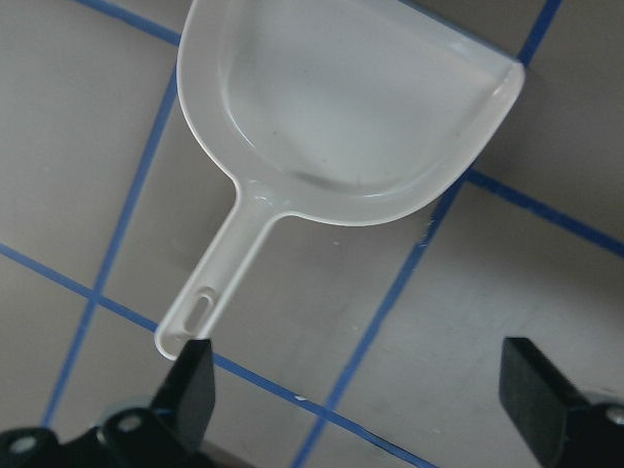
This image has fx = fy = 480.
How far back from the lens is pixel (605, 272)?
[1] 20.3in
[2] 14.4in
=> [2]
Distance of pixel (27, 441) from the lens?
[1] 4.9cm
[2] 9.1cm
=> [2]
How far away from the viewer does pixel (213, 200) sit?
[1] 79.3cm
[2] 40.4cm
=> [2]
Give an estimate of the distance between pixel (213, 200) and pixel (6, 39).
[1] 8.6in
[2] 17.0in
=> [1]
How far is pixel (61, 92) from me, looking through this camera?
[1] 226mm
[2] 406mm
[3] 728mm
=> [2]
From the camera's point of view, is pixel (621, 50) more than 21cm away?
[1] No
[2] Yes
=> [2]
